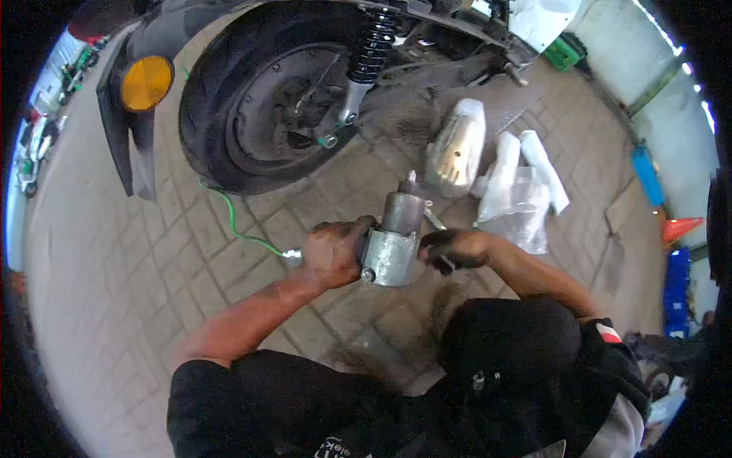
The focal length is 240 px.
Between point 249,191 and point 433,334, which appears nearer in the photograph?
point 249,191

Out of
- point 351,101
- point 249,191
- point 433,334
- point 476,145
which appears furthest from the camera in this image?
point 476,145

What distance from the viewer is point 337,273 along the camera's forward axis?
336mm

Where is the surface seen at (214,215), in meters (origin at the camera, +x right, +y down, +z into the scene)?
(-0.492, -0.036, 0.637)

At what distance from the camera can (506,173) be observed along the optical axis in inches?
26.08

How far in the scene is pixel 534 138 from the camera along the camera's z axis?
731 millimetres

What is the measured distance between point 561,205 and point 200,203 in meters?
1.34

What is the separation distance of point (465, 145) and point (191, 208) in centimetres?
94.4

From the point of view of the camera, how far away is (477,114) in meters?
0.74

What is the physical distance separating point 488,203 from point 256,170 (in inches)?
25.67

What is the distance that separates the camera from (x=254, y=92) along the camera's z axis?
29.4cm

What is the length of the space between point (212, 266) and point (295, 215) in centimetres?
31.5

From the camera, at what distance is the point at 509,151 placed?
68.7 centimetres

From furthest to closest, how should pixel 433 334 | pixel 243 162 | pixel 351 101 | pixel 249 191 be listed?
pixel 433 334 → pixel 249 191 → pixel 243 162 → pixel 351 101

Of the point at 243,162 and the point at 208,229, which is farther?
the point at 208,229

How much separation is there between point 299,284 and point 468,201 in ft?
1.90

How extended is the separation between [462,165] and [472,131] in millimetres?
171

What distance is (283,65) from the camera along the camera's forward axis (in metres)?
0.29

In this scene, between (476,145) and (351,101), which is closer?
(351,101)

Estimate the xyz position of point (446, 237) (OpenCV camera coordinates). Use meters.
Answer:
(0.141, 0.020, 0.406)

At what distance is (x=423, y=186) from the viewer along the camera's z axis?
0.70 meters

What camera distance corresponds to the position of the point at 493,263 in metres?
0.35

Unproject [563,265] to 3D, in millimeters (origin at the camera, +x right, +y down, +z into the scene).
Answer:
(776, 156, 679)
